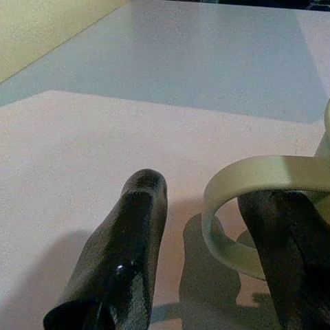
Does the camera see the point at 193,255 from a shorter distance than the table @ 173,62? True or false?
true

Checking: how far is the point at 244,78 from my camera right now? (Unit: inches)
I'd say 10.7 inches.

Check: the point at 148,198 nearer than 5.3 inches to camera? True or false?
true

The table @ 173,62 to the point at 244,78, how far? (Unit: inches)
Around 3.2 inches, point to point.

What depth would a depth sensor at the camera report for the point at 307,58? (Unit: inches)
Somewhere near 12.0 inches.

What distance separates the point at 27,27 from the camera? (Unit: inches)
Close to 13.6 inches.

